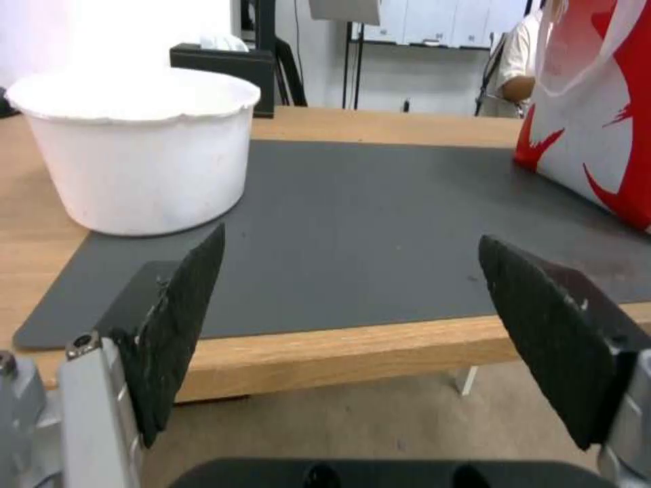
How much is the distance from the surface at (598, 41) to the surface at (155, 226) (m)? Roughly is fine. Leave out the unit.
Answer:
0.54
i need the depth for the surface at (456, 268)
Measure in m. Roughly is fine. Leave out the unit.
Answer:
0.34
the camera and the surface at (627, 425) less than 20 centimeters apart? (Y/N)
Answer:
Y.
